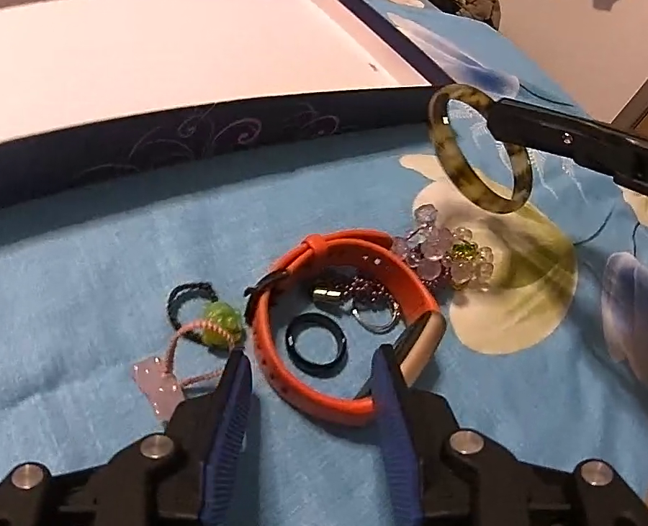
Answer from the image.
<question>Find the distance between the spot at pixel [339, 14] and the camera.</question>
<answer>Estimated at 31.4 centimetres.</answer>
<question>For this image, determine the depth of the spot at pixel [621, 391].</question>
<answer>Around 20.3 centimetres.</answer>
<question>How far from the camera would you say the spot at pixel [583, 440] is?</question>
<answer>Its depth is about 17.3 centimetres.</answer>
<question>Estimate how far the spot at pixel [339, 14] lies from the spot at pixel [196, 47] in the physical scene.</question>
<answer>I get 14.2 centimetres.</answer>
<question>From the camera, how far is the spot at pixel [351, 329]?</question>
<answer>I'd estimate 16.3 centimetres.</answer>
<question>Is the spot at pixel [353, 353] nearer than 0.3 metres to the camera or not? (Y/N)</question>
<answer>Y</answer>
